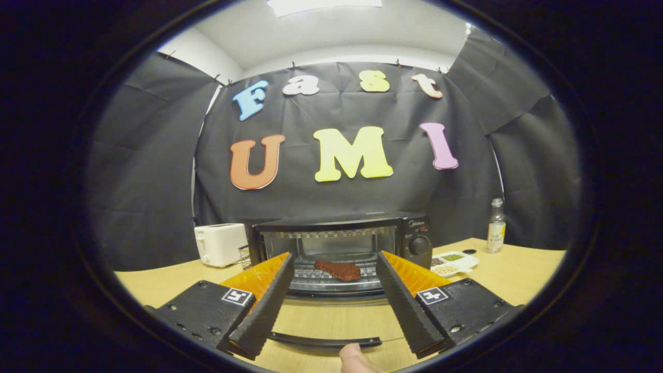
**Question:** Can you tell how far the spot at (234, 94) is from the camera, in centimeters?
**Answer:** 87.3 cm, roughly.

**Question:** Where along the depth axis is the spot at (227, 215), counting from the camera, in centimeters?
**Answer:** Depth: 70.5 cm.

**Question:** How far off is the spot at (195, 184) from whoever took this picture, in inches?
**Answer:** Its depth is about 29.6 in.

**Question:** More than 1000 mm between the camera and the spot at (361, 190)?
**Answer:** No.

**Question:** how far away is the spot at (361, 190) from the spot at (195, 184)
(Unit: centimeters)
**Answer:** Best guess: 98.0 cm.

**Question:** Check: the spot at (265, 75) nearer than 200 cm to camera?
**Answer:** Yes.

